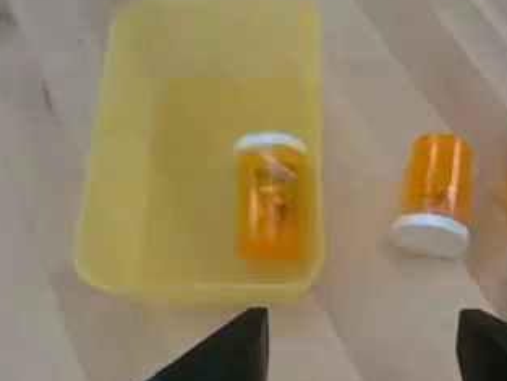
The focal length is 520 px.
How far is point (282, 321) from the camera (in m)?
0.32
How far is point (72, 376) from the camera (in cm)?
30.6
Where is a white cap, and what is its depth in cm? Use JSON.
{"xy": [430, 234], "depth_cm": 31.0}
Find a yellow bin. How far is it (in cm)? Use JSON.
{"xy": [214, 59], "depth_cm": 36.3}
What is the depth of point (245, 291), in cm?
27.3
